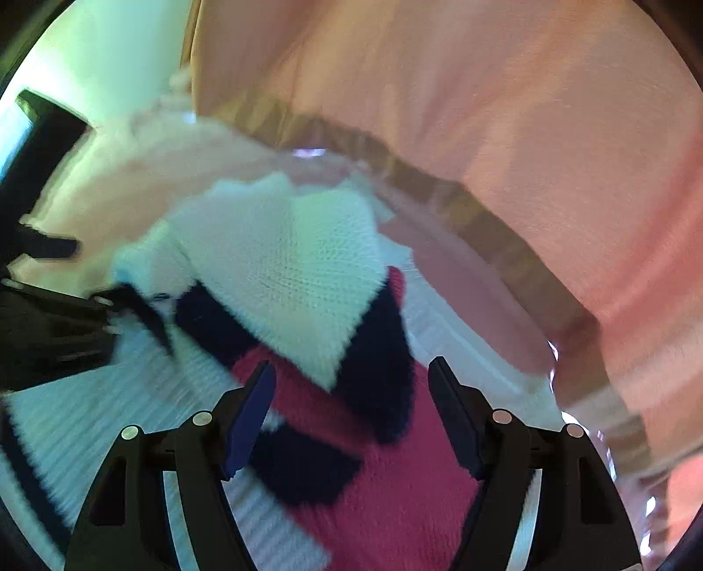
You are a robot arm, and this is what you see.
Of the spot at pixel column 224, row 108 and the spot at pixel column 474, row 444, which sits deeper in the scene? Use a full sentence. Of the pair the spot at pixel column 224, row 108 and the spot at pixel column 474, row 444, the one farther out is the spot at pixel column 224, row 108.
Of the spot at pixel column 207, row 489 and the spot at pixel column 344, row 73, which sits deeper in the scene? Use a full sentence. Of the pair the spot at pixel column 207, row 489 and the spot at pixel column 344, row 73, the one farther out is the spot at pixel column 344, row 73.
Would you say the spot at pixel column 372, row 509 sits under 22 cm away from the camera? Yes.
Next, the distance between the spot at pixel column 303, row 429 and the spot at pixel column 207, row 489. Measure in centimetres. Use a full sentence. The segment joining the spot at pixel column 303, row 429 and the spot at pixel column 207, row 489 has a length of 10.2 cm.
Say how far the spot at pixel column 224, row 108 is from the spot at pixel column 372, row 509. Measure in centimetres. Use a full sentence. A string stretched from the spot at pixel column 224, row 108 to the spot at pixel column 372, row 509 would measure 44.8 cm.
